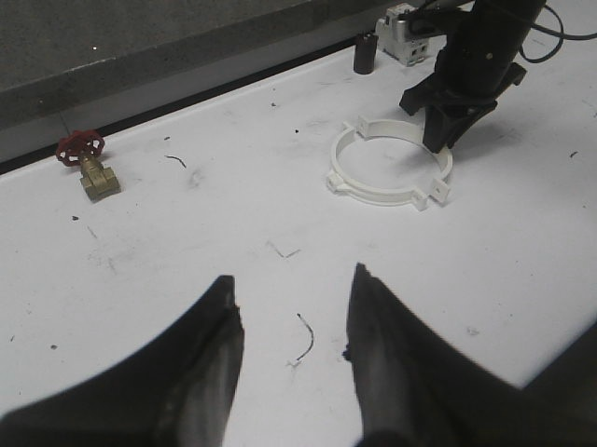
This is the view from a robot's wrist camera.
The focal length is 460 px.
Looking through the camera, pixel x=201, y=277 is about 0.43 m away.
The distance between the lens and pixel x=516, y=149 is 0.55 m.
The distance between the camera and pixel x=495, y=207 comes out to 0.49 m.
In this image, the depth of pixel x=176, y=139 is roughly 0.56 m.
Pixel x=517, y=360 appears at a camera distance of 0.37 m.
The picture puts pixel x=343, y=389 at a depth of 0.36 m.
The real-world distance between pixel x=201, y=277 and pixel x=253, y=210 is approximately 0.09 m.
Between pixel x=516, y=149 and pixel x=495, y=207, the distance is 0.11 m.
